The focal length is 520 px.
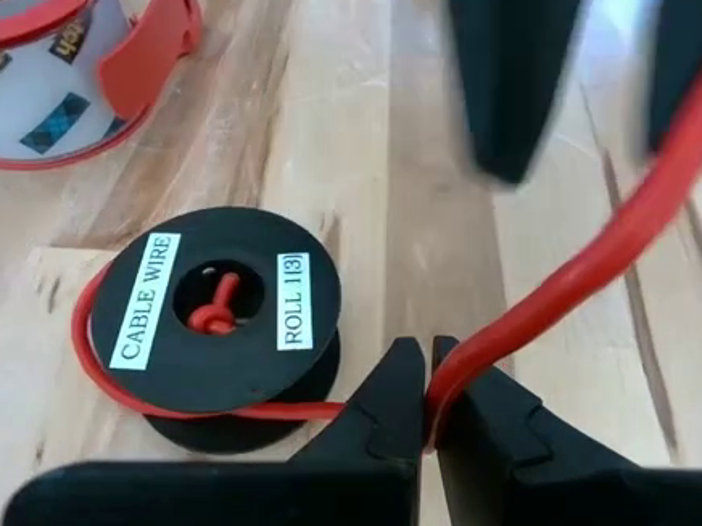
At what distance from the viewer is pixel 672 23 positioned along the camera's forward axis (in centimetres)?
6.0

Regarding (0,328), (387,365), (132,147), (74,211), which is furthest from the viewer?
(132,147)

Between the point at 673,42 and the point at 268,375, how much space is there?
10.7 centimetres

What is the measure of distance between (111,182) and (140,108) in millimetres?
37

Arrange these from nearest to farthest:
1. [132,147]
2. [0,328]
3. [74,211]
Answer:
[0,328] < [74,211] < [132,147]

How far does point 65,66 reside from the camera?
0.20 meters

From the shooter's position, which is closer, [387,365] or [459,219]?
[387,365]

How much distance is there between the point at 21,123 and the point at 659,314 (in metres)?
0.25

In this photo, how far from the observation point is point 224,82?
0.26m

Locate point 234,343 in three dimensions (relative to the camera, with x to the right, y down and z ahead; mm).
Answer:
(-30, 21, 136)

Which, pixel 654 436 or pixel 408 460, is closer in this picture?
pixel 408 460

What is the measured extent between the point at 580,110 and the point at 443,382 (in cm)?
22.3

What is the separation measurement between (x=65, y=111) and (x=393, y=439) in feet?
0.67

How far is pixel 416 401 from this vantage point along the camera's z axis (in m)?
0.07

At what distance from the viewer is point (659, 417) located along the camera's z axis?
16.0cm

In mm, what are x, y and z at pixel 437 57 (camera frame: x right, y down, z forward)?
(46, -111, 280)

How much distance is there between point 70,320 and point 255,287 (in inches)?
2.87

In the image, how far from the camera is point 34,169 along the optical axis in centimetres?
22.1

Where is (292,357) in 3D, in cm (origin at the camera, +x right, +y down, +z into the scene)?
(-1.5, 2.4, 13.4)

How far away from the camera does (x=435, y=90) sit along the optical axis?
0.859ft

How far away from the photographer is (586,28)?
0.990ft

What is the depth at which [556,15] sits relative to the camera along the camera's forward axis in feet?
0.27

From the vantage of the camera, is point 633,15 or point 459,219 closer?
point 459,219
